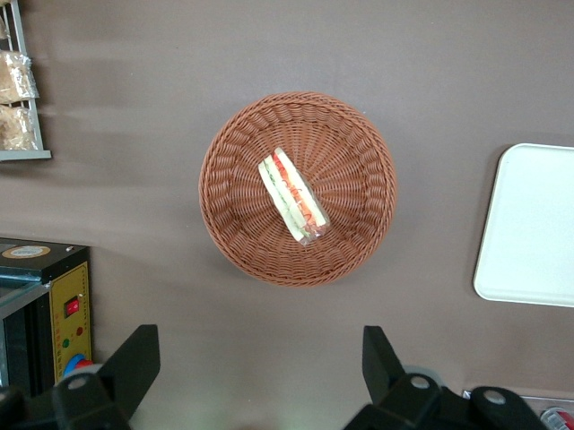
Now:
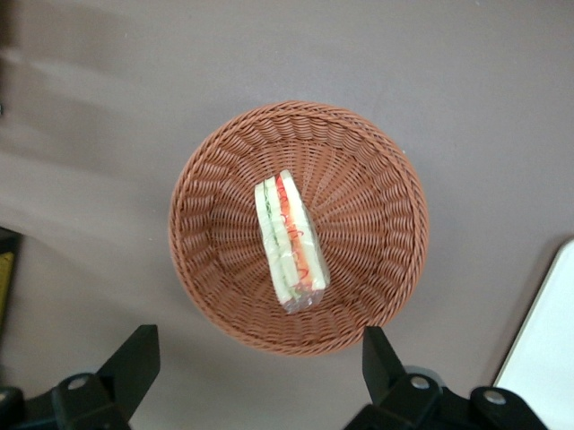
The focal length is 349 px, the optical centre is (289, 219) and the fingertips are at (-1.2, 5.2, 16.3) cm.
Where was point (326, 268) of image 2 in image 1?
[324, 212]
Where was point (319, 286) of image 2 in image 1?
[321, 222]
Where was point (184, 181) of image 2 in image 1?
[205, 174]
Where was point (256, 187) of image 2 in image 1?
[259, 166]
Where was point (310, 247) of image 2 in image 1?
[309, 198]
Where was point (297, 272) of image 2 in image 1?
[303, 217]
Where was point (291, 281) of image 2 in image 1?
[301, 223]
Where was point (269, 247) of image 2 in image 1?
[279, 206]
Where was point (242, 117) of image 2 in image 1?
[237, 116]
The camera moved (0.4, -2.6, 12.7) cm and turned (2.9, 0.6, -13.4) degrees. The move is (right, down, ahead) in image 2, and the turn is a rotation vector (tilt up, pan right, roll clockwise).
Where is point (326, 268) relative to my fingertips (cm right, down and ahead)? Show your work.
Same point in image 1: (324, 212)
Lens distortion: small
With the camera's turn undone = (324, 212) rotated by (-2.9, -0.6, 13.4) degrees = (319, 237)
Shift in y = 237 − 268 = -31 px
Pixels from centre = 237 − 219 = 18 px
Depth = (focal length × move down − pixels from centre × move ahead) / shift = (349 × (-2.6) − 18 × 12.7) / (-31) = (-907.4 − 228.6) / (-31) = -1136 / (-31) = 36.6 cm
Right of the camera = (x − centre x) × depth / focal length = (326 − 289) × 36.6 / 349 = 3.9 cm
Down from the camera = (y − centre y) × depth / focal length = (268 − 219) × 36.6 / 349 = 5.1 cm
Offset = (right, down, depth) − fingertips = (3.9, 5.1, 36.6) − (-1.2, 5.2, 16.3) = (5.1, -0.1, 20.3) cm
Between the fingers? no
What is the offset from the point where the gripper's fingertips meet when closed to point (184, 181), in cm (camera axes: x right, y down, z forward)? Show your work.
Same point in image 1: (205, 174)
Lens distortion: small
With the camera's turn undone = (205, 174) rotated by (-2.9, -0.6, 13.4) degrees = (212, 173)
Shift in x = 212 − 184 = 28 px
Pixels from centre = 212 − 289 = -77 px
Depth = (focal length × move right − pixels from centre × move ahead) / shift = (349 × 0.4 − (-77) × 12.7) / 28 = (139.6 − (-977.9)) / 28 = 1117.5 / 28 = 39.9 cm
Right of the camera = (x − centre x) × depth / focal length = (184 − 289) × 39.9 / 349 = -12.0 cm
Down from the camera = (y − centre y) × depth / focal length = (181 − 219) × 39.9 / 349 = -4.3 cm
Offset = (right, down, depth) − fingertips = (-12.0, -4.3, 39.9) − (-1.2, 5.2, 16.3) = (-10.8, -9.5, 23.6) cm
Between the fingers? no
